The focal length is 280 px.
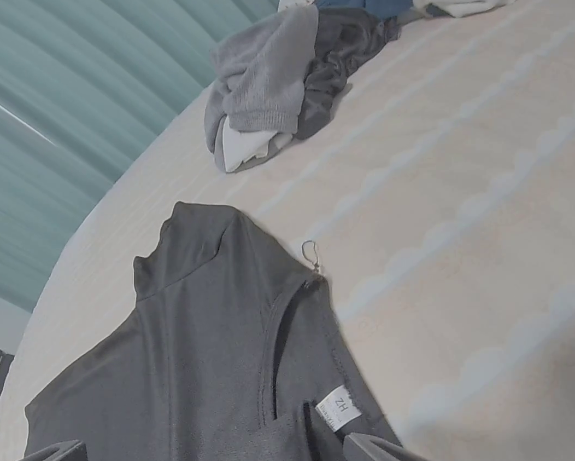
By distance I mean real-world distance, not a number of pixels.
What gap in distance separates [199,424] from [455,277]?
191mm

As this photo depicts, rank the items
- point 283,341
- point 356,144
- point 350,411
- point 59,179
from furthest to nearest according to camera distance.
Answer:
1. point 59,179
2. point 356,144
3. point 283,341
4. point 350,411

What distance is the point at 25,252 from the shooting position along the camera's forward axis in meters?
1.55

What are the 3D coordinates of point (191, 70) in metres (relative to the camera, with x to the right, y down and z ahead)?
(-0.441, -0.844, 1.366)

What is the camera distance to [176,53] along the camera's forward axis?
1.29m

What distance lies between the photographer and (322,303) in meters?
0.19

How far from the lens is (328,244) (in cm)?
22.2

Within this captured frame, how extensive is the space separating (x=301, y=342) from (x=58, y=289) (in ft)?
3.26

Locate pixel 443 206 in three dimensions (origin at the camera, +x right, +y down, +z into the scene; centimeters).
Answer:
(10.3, -1.9, 18.9)

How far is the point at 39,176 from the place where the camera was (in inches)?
53.08

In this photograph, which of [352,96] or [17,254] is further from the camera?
[17,254]

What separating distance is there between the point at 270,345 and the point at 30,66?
5.911 ft

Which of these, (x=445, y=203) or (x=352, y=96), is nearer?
(x=445, y=203)

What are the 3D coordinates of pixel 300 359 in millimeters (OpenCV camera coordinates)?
(11, 79, 167)

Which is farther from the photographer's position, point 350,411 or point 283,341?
point 283,341

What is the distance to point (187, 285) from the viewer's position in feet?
0.90

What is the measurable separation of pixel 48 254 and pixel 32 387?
1.71 meters

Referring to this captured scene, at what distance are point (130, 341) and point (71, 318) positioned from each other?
35.8 centimetres

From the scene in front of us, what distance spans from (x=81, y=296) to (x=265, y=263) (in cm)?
54.9

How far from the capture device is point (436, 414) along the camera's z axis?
0.11 metres

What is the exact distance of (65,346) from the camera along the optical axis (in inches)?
16.33

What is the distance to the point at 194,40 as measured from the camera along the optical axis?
1.29 m

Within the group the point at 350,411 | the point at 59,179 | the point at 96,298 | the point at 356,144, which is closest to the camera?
the point at 350,411
